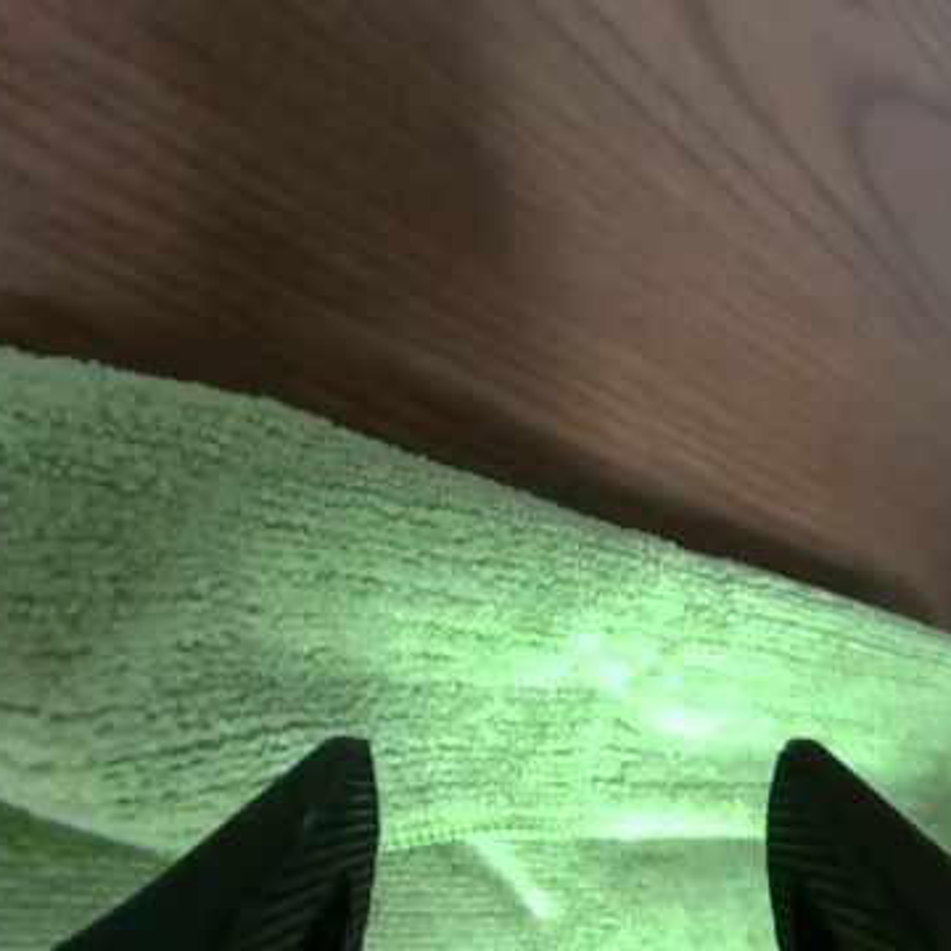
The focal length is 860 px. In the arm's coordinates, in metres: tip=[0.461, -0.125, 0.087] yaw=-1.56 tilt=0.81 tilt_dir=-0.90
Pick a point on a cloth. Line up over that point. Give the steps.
Cloth: at (154, 582)
Spot straight below the gripper: (298, 666)
Error right in the picture ~ -0.024 m
Error up in the picture ~ 0.016 m
Picture right, in the arm's axes = (cos(yaw), sin(yaw)) = (cos(-1.56), sin(-1.56)) = (0.011, -1.000)
Picture up, in the arm's axes = (-sin(yaw), cos(yaw)) = (1.000, 0.011)
Move = error right * picture right + error up * picture up = -0.024 * (0.011, -1.000) + 0.016 * (1.000, 0.011) = (0.016, 0.024) m
Goal = tip + move = (0.461, -0.125) + (0.016, 0.024) = (0.477, -0.101) m
Distance to move = sqrt(0.016**2 + 0.024**2) = 0.029 m
Lined up to begin with (within 0.02 m)? 0.029 >= 0.02, so no
